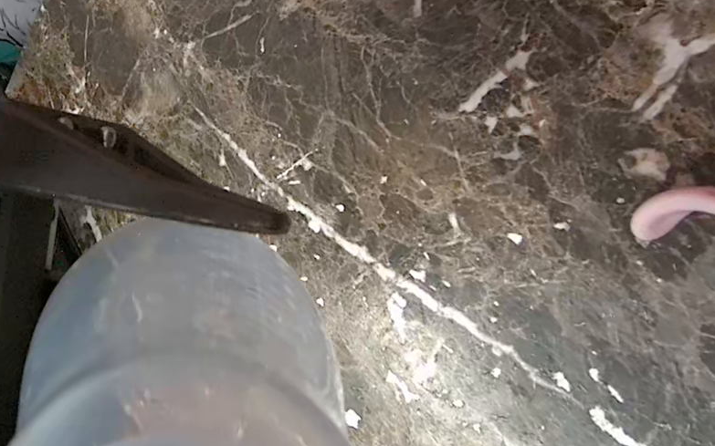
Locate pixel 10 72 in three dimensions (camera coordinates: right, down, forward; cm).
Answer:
(-39.7, -16.0, 62.5)

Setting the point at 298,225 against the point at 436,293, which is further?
the point at 298,225

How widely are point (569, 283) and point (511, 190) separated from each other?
4.4cm

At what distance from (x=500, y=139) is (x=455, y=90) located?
3.2cm

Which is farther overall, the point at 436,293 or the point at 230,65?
the point at 230,65

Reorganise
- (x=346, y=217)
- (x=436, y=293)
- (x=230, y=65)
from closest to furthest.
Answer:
1. (x=436, y=293)
2. (x=346, y=217)
3. (x=230, y=65)

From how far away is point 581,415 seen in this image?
0.313 metres

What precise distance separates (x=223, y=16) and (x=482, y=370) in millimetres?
263

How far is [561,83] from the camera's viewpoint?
0.311m

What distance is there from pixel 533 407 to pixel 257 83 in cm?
22.7

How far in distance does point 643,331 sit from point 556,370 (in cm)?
3.8

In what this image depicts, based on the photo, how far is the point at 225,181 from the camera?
0.420m

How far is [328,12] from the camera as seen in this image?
373 millimetres

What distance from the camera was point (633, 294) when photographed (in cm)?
30.1

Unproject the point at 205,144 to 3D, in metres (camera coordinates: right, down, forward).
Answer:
(-0.109, -0.052, 0.430)

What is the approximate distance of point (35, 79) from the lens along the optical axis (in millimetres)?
561

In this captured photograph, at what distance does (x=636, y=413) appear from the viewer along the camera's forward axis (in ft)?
0.994

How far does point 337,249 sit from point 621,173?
0.471ft

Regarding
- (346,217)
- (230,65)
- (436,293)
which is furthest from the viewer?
(230,65)

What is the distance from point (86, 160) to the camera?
138mm

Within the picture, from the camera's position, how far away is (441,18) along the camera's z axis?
1.110 feet

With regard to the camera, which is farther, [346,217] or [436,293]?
[346,217]

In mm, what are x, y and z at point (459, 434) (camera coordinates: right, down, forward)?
(43, 94, 340)
